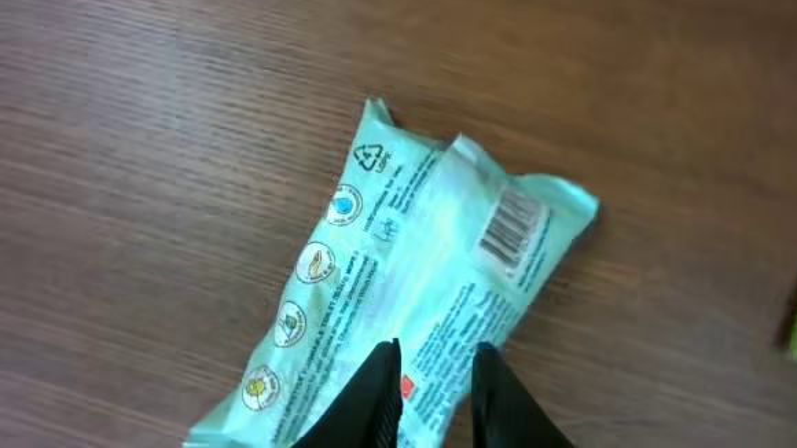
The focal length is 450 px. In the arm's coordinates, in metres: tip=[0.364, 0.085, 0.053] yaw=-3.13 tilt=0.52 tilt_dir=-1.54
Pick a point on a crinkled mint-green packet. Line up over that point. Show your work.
Crinkled mint-green packet: pixel (412, 312)
Spot straight below the gripper: (436, 329)
Offset right in the picture ≈ -0.007 m
Offset up in the picture ≈ 0.004 m
Picture right, in the arm's axes = (cos(yaw), sin(yaw)) = (cos(-3.13), sin(-3.13)) = (-1.000, -0.012)
Picture up, in the arm's axes = (-sin(yaw), cos(yaw)) = (0.012, -1.000)
Move = offset right × picture right + offset up × picture up = -0.007 × (-1.000, -0.012) + 0.004 × (0.012, -1.000) = (0.007, -0.004) m
Goal = tip + move = (0.364, 0.085) + (0.007, -0.004) = (0.371, 0.081) m
Length of the move = √(0.007² + (-0.004)²) = 0.008 m
Lined up already (within 0.02 m)? 0.008 < 0.02, so yes
